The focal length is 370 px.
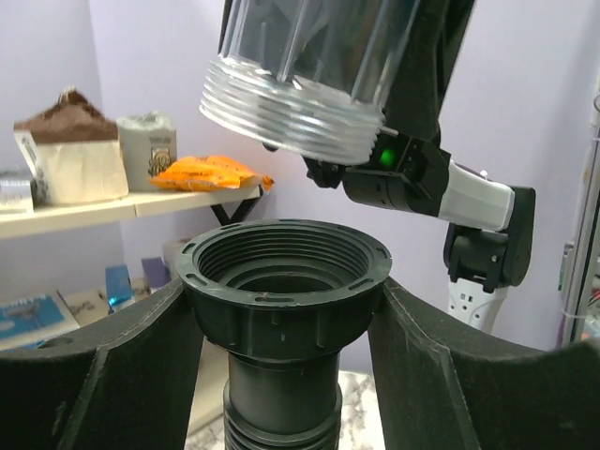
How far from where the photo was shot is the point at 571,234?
2.274ft

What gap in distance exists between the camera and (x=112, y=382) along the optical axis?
0.235 feet

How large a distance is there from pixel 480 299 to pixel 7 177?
653 mm

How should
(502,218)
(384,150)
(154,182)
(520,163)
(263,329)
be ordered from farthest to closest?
(520,163), (154,182), (502,218), (384,150), (263,329)

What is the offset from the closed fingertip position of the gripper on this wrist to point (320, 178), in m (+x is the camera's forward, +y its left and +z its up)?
(0.146, -0.020, 0.060)

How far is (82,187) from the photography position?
0.52m

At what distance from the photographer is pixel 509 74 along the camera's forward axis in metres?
0.66

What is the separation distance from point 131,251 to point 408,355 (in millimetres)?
988

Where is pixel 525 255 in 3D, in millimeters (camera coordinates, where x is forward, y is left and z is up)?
(439, -269, -31)

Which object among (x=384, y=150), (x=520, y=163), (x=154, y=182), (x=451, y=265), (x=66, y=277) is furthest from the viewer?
(x=66, y=277)

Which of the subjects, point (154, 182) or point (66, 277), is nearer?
point (154, 182)

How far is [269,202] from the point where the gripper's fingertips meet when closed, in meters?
0.69

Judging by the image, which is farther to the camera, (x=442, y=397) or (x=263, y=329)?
(x=263, y=329)

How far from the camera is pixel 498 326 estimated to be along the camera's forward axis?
0.78 m

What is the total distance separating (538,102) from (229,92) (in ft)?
2.42

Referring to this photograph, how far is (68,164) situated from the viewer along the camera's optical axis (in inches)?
19.75

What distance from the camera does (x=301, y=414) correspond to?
11.5cm

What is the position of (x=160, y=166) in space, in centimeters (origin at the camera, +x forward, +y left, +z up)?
(65.3, 25.3, 11.3)

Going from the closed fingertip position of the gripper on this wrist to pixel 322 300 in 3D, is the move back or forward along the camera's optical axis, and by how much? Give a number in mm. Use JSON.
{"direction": "back", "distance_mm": 56}

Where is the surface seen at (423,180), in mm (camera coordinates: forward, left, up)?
(275, -91, 37)

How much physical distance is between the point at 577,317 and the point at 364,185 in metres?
0.65

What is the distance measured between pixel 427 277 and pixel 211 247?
737 millimetres

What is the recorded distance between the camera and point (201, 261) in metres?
0.12

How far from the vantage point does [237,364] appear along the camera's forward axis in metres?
0.11

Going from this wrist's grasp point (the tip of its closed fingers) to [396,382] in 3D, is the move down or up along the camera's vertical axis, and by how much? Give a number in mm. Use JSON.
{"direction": "down", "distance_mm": 22}

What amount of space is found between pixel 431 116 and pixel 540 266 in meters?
0.73
